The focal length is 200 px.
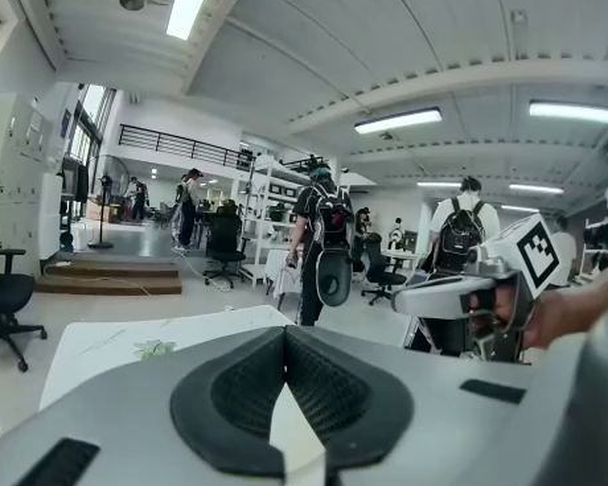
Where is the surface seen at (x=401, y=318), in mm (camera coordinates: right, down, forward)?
(1350, 1053, 2574)

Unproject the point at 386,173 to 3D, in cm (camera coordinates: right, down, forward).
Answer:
(229.3, -187.6, 513.2)

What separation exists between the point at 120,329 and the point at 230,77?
2.994m

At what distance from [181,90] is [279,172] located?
1.926 metres

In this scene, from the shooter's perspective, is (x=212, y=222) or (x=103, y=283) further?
(x=212, y=222)

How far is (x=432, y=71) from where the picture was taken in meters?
1.560

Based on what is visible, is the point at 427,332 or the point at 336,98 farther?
the point at 336,98

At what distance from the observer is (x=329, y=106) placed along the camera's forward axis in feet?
8.879

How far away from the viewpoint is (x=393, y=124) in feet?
7.595

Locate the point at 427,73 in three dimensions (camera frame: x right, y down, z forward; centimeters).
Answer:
(143.0, -184.5, 160.9)

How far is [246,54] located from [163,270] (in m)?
2.881

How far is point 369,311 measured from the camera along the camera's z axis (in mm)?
2763

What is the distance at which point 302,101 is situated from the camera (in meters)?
2.643

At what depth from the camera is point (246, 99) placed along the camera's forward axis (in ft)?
8.599

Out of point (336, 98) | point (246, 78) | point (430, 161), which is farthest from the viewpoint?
point (430, 161)

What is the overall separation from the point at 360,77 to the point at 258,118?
1.911 m

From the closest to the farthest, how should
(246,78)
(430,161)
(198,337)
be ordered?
(198,337)
(246,78)
(430,161)

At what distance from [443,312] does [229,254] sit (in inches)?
112.17

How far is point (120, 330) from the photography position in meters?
0.397

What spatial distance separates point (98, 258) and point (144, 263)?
2.124 ft

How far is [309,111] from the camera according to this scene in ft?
9.721

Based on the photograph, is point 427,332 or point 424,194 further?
point 424,194

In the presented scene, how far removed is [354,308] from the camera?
279.8 centimetres
